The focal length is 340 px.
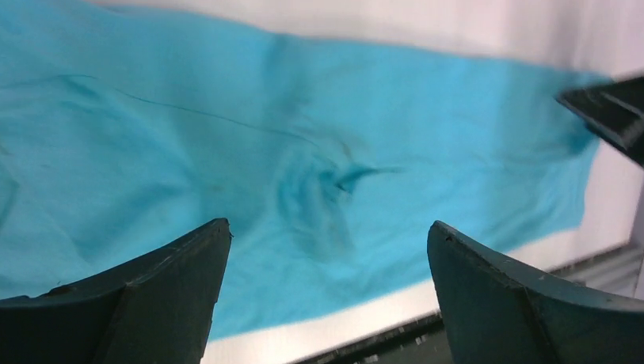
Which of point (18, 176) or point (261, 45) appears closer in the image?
point (18, 176)

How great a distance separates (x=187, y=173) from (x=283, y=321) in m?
0.137

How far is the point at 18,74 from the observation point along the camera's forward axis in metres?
0.162

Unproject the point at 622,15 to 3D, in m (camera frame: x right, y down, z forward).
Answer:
(0.361, -0.200, 0.406)

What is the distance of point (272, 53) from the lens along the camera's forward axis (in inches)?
8.58

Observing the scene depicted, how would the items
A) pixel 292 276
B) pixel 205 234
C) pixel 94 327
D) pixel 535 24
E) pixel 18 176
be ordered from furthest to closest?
pixel 535 24 > pixel 292 276 > pixel 18 176 > pixel 205 234 > pixel 94 327

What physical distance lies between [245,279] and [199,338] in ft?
0.407

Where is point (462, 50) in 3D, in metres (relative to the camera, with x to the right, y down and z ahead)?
(0.122, -0.114, 0.295)

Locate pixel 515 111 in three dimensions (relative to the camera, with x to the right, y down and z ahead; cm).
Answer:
(19.8, -7.2, 34.7)

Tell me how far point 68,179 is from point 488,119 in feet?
1.102

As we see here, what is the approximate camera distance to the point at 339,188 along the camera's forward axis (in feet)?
0.856

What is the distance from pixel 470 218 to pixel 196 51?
0.289 metres

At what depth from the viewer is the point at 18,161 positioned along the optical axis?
0.169 meters

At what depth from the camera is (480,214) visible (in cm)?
35.1

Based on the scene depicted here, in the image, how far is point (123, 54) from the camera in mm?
181

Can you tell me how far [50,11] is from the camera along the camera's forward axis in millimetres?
163

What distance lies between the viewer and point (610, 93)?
29.5cm

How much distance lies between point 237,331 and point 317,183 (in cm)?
12.2

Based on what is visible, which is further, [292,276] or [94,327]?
[292,276]

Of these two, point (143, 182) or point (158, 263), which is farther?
point (143, 182)

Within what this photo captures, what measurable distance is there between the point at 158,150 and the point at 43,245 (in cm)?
7.6

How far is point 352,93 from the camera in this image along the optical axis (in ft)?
0.826

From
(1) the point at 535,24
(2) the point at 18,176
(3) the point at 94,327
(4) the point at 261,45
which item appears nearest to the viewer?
(3) the point at 94,327
